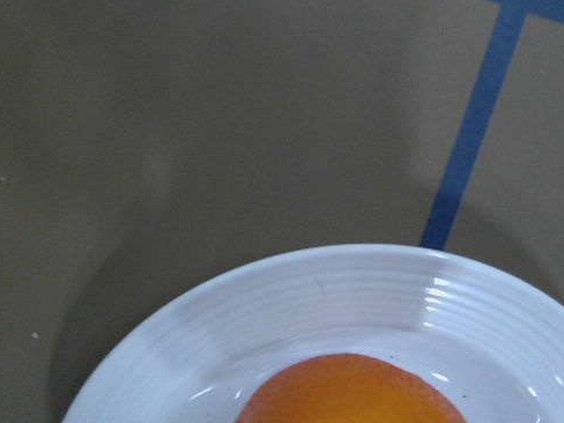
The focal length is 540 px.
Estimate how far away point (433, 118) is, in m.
0.199
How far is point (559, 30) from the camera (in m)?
0.196
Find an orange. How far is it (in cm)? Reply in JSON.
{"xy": [346, 406], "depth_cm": 13.4}
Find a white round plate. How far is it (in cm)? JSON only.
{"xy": [541, 391], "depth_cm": 18.7}
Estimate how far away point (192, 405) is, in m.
0.189
